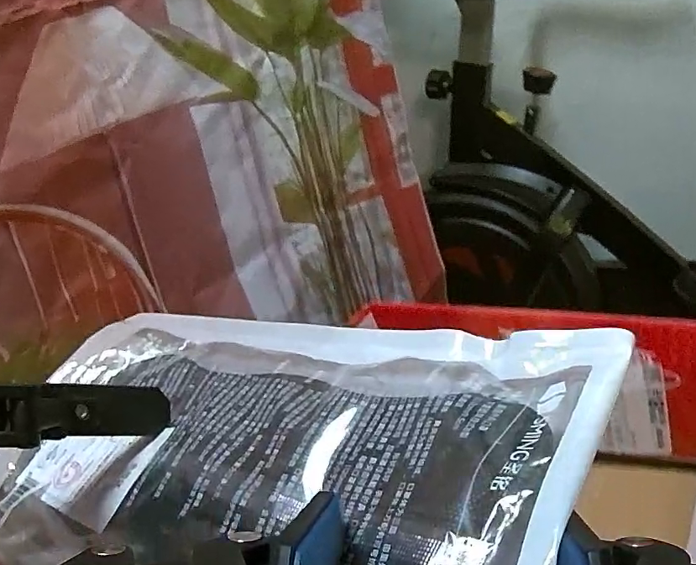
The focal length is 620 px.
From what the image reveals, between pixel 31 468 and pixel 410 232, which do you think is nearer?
pixel 31 468

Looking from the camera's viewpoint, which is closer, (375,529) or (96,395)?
(375,529)

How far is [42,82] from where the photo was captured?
1.646ft

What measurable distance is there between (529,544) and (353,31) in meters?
0.84

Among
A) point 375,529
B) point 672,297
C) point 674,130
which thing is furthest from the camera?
point 674,130

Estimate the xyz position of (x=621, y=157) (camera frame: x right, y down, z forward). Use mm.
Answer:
(530, -261, 1146)

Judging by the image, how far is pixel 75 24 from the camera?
0.52 m

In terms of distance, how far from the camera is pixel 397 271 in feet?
3.08

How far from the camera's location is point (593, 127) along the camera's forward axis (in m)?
1.16

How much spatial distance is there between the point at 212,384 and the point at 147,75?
48.7 cm

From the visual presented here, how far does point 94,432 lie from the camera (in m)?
0.18

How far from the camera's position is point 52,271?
52.8 cm

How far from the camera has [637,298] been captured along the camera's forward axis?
0.98 m

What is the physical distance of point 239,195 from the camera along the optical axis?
71.3 centimetres

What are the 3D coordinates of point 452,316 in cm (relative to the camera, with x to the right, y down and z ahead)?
(7.7, 2.5, 46.1)

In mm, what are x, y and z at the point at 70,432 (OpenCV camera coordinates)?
(-92, 45, 187)

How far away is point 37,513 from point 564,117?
1209 mm

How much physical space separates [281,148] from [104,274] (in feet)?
0.92

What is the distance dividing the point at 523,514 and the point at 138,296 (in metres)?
0.55

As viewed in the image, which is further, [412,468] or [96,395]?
[96,395]

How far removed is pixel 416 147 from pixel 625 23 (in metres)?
0.47

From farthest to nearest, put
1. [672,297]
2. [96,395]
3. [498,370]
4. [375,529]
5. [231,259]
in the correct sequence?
[672,297] → [231,259] → [96,395] → [498,370] → [375,529]

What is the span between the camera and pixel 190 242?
0.66 metres
